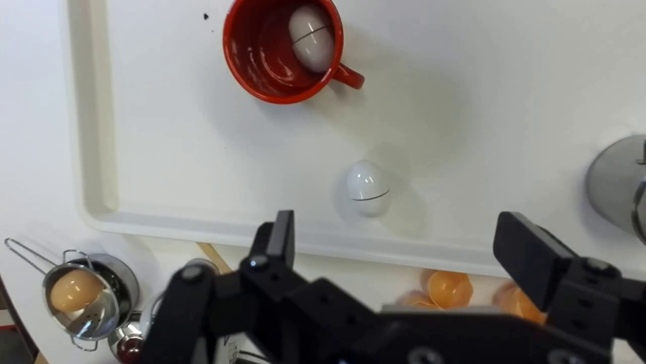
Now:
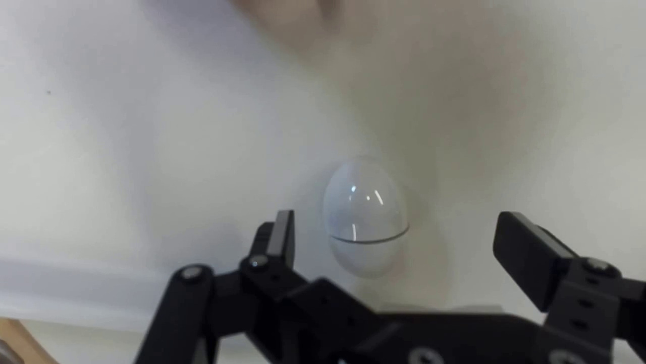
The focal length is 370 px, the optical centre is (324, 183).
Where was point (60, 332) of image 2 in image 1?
[237, 256]
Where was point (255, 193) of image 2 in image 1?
[317, 182]
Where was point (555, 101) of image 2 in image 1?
[464, 118]
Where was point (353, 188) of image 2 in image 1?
[360, 175]
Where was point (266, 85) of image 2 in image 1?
[316, 131]
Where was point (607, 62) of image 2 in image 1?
[489, 95]
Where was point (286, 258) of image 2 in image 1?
on the gripper
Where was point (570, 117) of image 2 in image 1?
[475, 125]
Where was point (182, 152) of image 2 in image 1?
[282, 167]
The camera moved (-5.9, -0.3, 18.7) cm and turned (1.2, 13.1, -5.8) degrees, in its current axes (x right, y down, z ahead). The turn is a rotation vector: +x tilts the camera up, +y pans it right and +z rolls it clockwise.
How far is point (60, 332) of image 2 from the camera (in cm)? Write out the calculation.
Same point in image 1: (237, 256)
Lens distortion: small
Without the rotation = (237, 256) rotated by (-1.2, -13.1, 5.8) degrees = (132, 256)
Disparity in y = 256 − 332 = -76 px
Pixels from centre = 256 − 183 = 73 px
Depth = (focal length × move down − pixels from centre × move ahead) / disparity = (370 × (-0.3) − 73 × 18.7) / (-76) = (-111 − 1365.1) / (-76) = -1476.1 / (-76) = 19.4 cm
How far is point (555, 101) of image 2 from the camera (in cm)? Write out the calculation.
Same point in image 1: (464, 118)
Lens distortion: small
Without the rotation = (464, 118) rotated by (-1.2, -13.1, 5.8) degrees = (378, 139)
Disparity in x = 378 − 555 = -177 px
Pixels from centre = 378 − 324 = 54 px
Depth = (focal length × move right − pixels from centre × move ahead) / disparity = (370 × (-5.9) − 54 × 18.7) / (-177) = (-2183 − 1009.8) / (-177) = -3192.8 / (-177) = 18.0 cm
